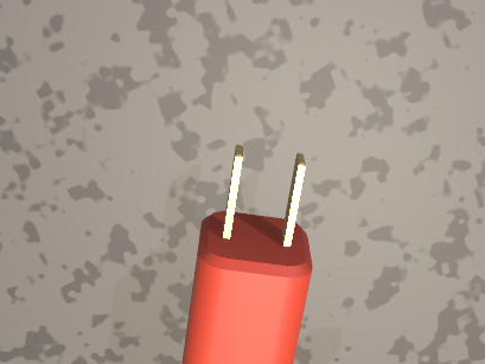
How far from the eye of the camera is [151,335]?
19.2 centimetres

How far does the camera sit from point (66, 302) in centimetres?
18.8

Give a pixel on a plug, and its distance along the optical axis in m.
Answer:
(245,309), 0.159 m

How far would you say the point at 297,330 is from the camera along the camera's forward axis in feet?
0.54

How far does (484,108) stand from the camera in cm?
16.9

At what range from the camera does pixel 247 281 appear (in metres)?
0.16

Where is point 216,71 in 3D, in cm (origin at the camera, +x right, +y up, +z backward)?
(-0.6, 2.3, -16.6)

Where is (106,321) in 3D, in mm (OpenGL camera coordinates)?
(-33, -33, -190)

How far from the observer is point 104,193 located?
177 mm

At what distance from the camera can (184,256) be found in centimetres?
18.3

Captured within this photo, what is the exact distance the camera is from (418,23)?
0.533 feet
